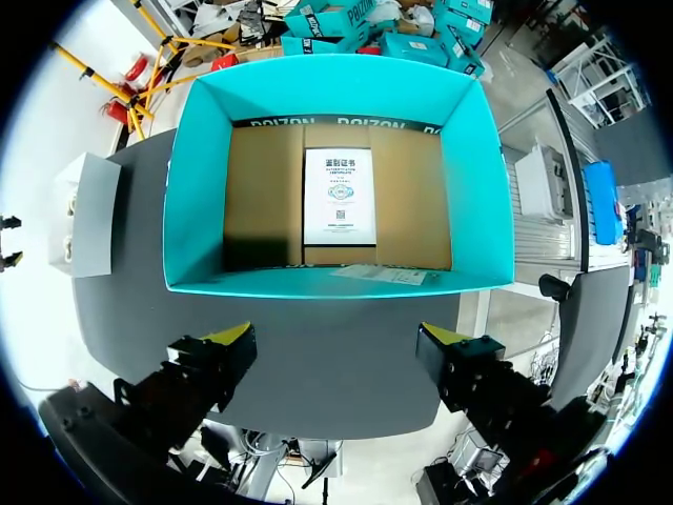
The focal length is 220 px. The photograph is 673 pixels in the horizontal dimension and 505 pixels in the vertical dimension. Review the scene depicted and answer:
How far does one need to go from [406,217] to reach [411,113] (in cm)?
17.7

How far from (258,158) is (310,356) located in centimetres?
35.3

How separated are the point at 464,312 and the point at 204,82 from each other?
1.092 m

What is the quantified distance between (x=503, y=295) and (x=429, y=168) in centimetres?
119.3

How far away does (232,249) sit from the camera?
0.341 meters

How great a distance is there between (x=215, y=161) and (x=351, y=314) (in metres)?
0.332

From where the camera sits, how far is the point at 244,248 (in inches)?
13.46

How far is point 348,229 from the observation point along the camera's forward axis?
349 mm

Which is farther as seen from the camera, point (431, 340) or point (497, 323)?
point (497, 323)

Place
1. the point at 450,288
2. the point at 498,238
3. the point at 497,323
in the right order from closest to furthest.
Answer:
the point at 450,288, the point at 498,238, the point at 497,323

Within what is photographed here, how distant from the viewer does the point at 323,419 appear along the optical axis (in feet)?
1.157

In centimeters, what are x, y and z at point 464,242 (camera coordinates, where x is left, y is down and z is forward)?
(-19.6, -1.3, 30.6)

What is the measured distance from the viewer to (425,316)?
1.153 ft

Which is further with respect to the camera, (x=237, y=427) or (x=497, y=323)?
(x=497, y=323)

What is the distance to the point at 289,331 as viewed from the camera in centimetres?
34.9

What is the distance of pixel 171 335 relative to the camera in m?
0.346

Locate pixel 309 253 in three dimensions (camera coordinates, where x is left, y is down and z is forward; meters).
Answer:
(0.046, 0.004, 0.349)

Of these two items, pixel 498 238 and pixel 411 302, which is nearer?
pixel 498 238

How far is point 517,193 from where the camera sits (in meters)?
0.994

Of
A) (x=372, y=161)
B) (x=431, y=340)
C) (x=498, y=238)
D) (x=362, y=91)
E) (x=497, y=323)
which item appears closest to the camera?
(x=431, y=340)

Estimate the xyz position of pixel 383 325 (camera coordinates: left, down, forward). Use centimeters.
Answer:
(-7.5, 12.6, 35.1)

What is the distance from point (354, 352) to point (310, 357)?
7.7 cm

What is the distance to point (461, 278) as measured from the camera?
0.827 ft
